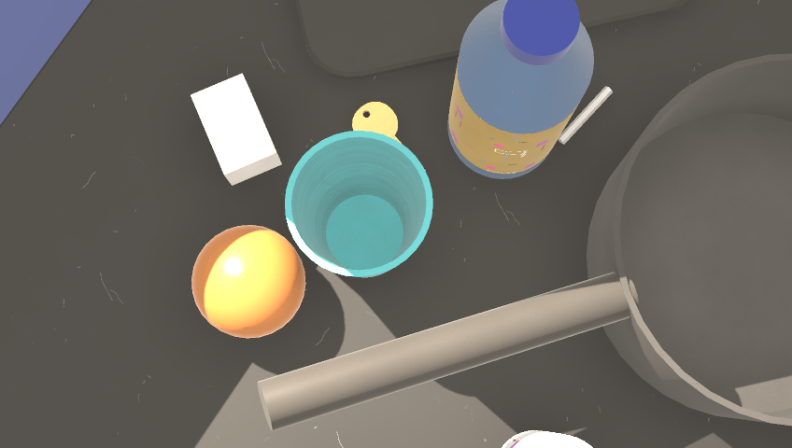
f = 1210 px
Query: Give me the range from the camera to the cup at pixel (359, 203). I need it in millimeters. No need to be exact. Leave out the unit.
Result: 639
Query: Tell me the distance from the camera to the surface at (720, 22). I need it in millimeters. No need to be exact. Leave out the unit.
Result: 657
Query: depth from camera for the block at pixel (235, 130)
I need it in millimeters. No need to be exact. Leave out the unit.
Result: 617
Query: depth from camera for the ball at pixel (248, 281)
I need it in millimeters. No need to be exact. Leave out the unit.
Result: 580
Query: The surface at (689, 126) — depth in millimeters? No need to be exact. Leave out the unit.
Result: 645
